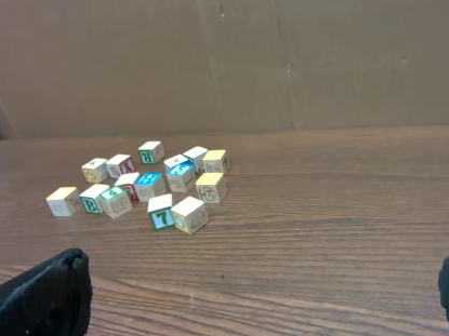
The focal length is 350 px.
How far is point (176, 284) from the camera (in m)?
0.350
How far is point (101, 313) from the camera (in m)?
0.331
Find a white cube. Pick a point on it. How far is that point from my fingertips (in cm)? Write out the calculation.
Where the fingertips would meet: at (271, 268), depth ≈ 9.5 cm
White cube: at (63, 200), depth ≈ 49.1 cm
Forward = object depth − fingertip depth = 49.1 − 9.5 = 39.6 cm
Right of the fingertips ≈ -29.4 cm
Down from the fingertips ≈ 5.0 cm
Straight-line distance = √(forward² + right² + down²) = √(39.6² + (-29.4)² + 5.0²) = 49.6 cm
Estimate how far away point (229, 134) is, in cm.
68.9
